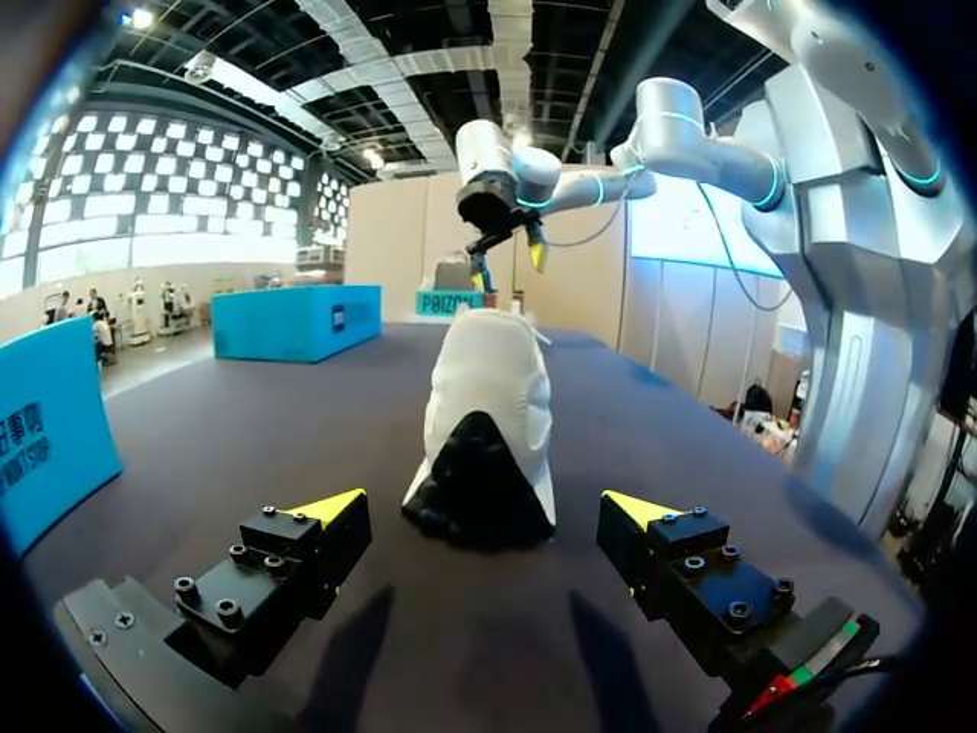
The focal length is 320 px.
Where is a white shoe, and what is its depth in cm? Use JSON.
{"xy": [480, 492], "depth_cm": 15.1}
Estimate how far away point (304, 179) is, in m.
4.869
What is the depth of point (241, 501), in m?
0.163
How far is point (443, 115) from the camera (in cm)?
424.7
